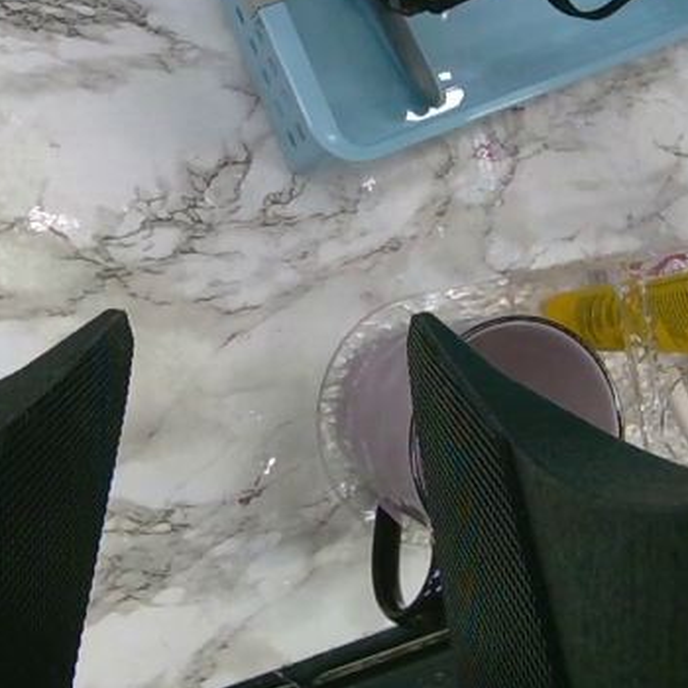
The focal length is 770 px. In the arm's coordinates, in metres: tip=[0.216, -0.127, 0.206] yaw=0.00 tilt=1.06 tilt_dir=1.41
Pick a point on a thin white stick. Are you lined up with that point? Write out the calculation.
Thin white stick: pixel (683, 421)
Going straight down, the gripper lands at: (158, 345)
Gap right in the image ≈ 0.274 m
Gap up in the image ≈ -0.038 m
Image right, in the arm's axes = (cos(yaw), sin(yaw)) = (cos(0.00), sin(0.00)) = (1.000, 0.000)
Image up, in the arm's axes = (-sin(yaw), cos(yaw)) = (0.000, 1.000)
Move = gap right × image right + gap up × image up = 0.274 × (1.000, 0.000) + (-0.038) × (0.000, 1.000) = (0.274, -0.038) m
Goal = tip + move = (0.216, -0.127) + (0.274, -0.038) = (0.490, -0.165) m
Length of the move = √(0.274² + (-0.038)²) = 0.277 m
Lined up (within 0.02 m)? 0.277 ≥ 0.02, so no
